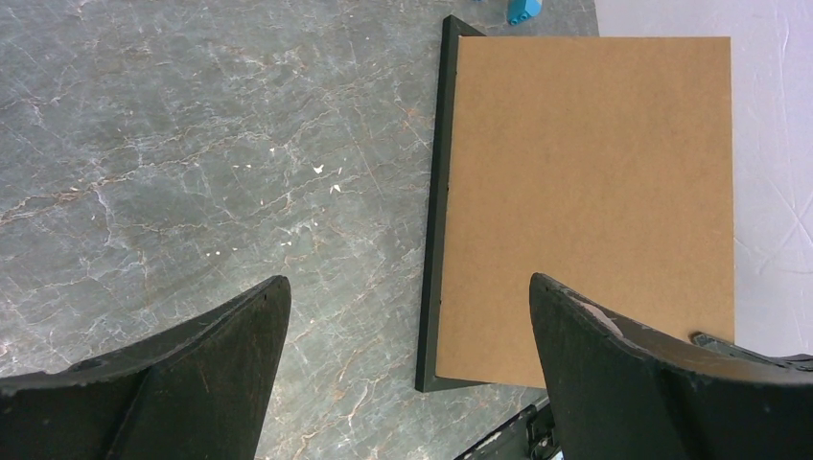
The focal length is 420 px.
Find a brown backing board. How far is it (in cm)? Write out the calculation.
Position in the image: (588, 201)
Edges: (445, 211), (731, 212)
Size in the image = √((731 - 445)² + (212 - 211)²) = 286 px
Real size ≈ 29.9 cm
Depth = focal length × real size / size in the image = 420 × 29.9 / 286 = 43.9 cm
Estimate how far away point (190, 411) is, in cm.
8.2
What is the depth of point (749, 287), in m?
0.674
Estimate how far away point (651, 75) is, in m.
0.458
